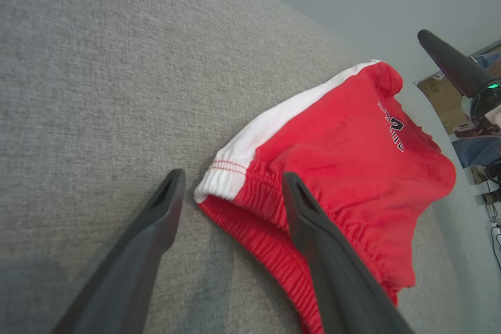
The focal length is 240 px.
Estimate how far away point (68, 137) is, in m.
0.092
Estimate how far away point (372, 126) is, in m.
0.214
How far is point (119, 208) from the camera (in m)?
0.095
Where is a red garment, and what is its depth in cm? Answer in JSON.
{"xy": [338, 135], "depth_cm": 17.8}
